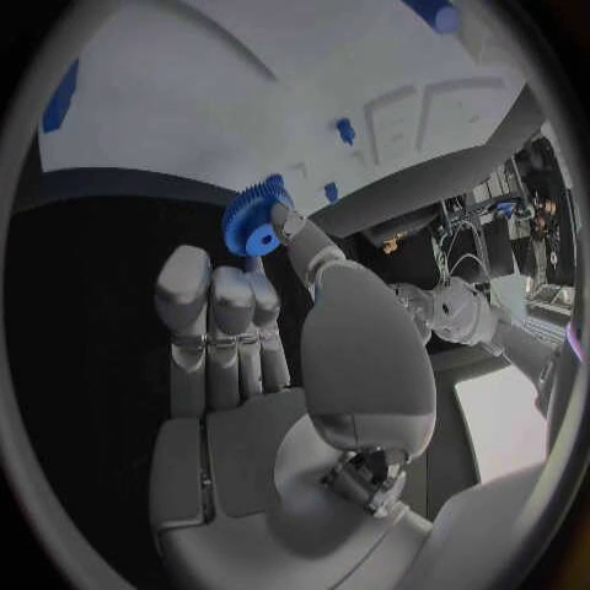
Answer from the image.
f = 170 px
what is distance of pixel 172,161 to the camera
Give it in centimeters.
10.4 centimeters
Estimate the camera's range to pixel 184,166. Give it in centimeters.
11.6 centimeters
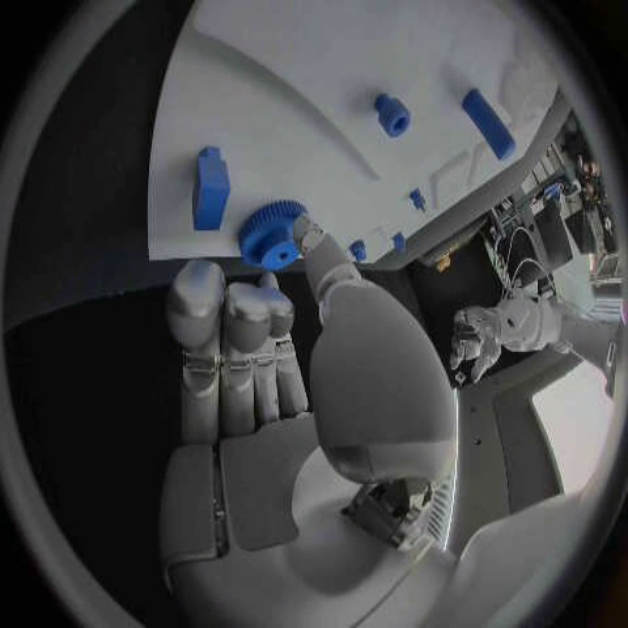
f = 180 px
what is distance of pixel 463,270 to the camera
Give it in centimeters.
200.3 centimeters
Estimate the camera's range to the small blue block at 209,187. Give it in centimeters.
5.2 centimeters
